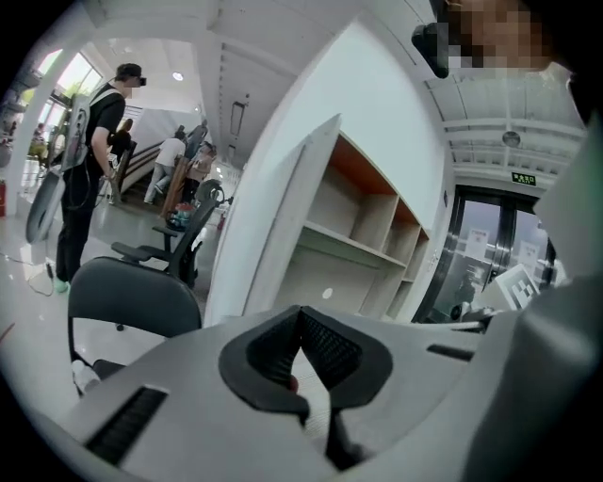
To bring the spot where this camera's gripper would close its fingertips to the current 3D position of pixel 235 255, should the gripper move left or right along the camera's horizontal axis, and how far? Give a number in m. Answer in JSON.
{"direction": "left", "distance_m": 0.180}

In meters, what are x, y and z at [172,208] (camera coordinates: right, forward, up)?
(-2.730, 2.388, 0.639)

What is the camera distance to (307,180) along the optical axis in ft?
0.92

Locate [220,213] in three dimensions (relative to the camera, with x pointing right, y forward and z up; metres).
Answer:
(-1.944, 3.160, 0.614)

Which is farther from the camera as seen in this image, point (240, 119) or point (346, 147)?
point (240, 119)

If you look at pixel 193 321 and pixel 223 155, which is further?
pixel 223 155

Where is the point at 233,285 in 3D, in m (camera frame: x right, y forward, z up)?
(-0.188, 0.362, -0.132)

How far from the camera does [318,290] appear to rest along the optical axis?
52.6 cm

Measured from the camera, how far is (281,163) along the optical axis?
13.65 inches

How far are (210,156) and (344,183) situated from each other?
3841 mm

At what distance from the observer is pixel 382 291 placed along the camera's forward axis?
0.64 m

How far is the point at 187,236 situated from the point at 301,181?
0.79m

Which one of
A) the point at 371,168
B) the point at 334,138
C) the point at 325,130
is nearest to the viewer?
the point at 334,138

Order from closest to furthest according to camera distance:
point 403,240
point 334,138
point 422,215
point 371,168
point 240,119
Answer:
1. point 334,138
2. point 371,168
3. point 403,240
4. point 422,215
5. point 240,119

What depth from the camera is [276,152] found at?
334mm

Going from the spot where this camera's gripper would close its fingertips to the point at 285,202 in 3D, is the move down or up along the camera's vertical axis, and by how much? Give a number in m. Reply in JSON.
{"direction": "up", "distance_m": 0.142}

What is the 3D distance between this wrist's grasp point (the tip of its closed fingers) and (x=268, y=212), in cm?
29.6

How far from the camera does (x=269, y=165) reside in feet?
1.10

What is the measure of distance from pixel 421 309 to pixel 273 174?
2747mm

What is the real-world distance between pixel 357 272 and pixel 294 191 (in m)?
0.48

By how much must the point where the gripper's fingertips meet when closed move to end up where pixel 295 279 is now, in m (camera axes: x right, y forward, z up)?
(-0.026, 0.350, -0.082)

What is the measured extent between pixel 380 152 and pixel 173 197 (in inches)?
138.91

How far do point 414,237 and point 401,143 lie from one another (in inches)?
19.58

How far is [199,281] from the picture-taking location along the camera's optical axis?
144.2cm

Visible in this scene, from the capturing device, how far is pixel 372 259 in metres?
0.62

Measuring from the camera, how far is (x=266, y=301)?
0.28m

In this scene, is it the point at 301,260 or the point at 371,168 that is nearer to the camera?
the point at 371,168
